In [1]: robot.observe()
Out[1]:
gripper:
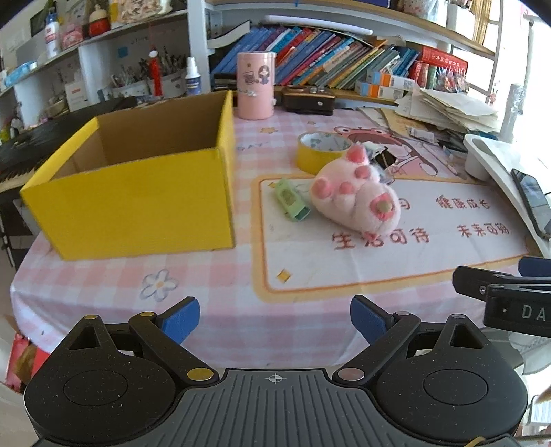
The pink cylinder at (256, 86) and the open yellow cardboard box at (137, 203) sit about 0.42 metres from each other.
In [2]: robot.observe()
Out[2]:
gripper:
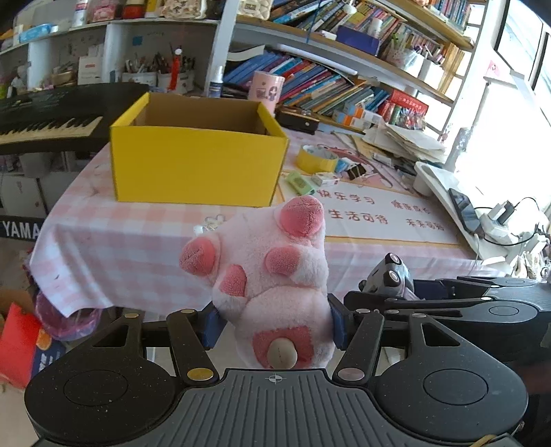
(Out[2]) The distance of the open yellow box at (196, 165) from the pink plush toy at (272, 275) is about 0.25 metres.
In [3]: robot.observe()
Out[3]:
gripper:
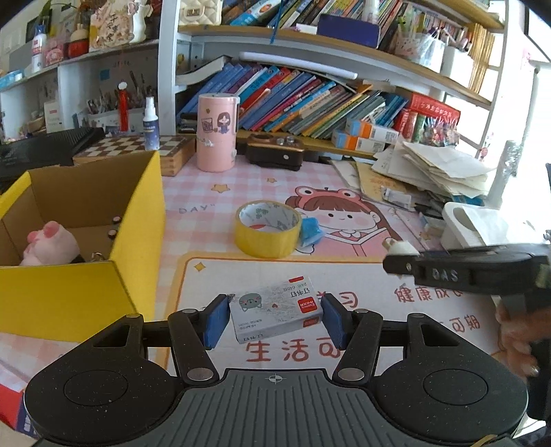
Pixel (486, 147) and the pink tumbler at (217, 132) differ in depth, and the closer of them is the pink tumbler at (217, 132).
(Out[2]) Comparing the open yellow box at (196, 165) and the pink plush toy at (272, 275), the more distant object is the open yellow box.
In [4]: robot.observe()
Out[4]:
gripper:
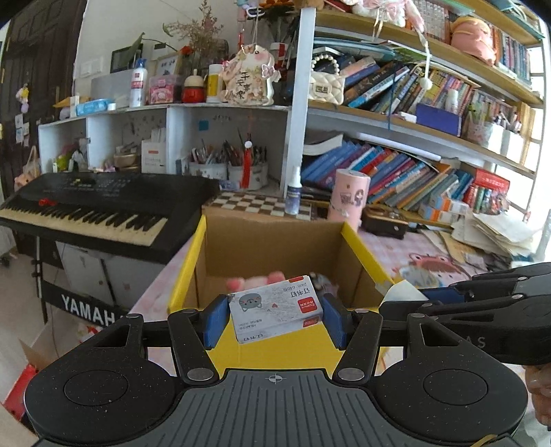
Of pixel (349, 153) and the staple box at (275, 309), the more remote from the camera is pixel (349, 153).
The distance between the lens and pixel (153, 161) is 0.81 metres.
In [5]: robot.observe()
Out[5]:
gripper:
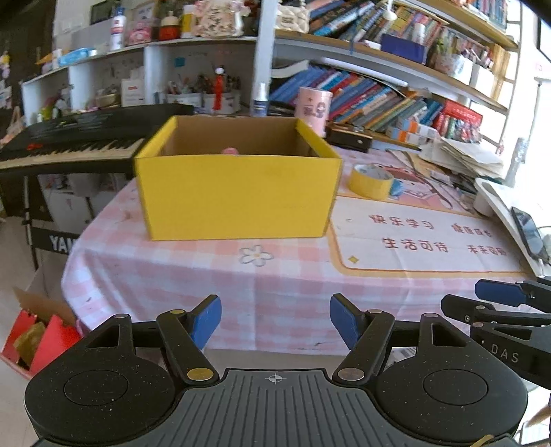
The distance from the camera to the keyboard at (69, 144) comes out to 0.57 metres.
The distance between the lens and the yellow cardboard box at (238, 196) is 0.29 metres.
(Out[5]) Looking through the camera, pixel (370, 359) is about 0.07 metres away.
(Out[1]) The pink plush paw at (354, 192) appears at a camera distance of 0.26 metres.
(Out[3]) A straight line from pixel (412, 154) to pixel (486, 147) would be 0.34 metres long.
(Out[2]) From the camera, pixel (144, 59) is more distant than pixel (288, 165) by 0.17 metres.
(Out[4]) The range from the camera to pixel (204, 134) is 0.94 metres.
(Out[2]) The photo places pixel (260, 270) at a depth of 0.12 metres.
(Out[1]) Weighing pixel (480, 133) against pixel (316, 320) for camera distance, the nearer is pixel (316, 320).
